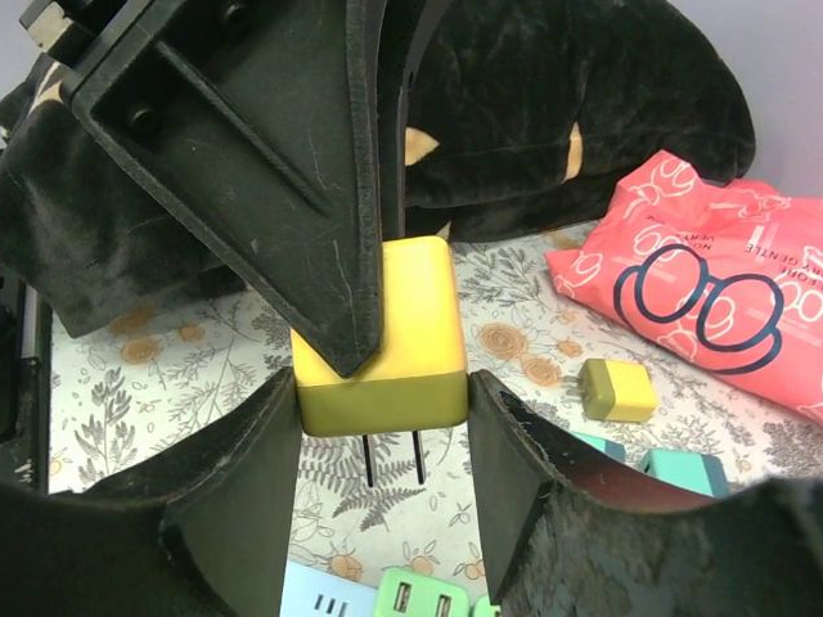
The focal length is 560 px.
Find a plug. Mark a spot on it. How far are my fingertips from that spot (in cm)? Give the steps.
Where the fingertips would meet: pixel (385, 383), depth ≈ 14.9 cm
Plug: pixel (616, 384), depth ≈ 39.6 cm
Forward = object depth - fingertip depth = 39.6 - 14.9 = 24.7 cm
Right of the fingertips ≈ 16.3 cm
Down from the fingertips ≈ 3.2 cm
Straight-line distance = sqrt(forward^2 + right^2 + down^2) = sqrt(24.7^2 + 16.3^2 + 3.2^2) = 29.8 cm
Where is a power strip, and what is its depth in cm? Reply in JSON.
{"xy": [343, 591], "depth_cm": 28.2}
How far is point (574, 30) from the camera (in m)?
0.483
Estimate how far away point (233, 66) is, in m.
0.123
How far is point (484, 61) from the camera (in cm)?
45.3
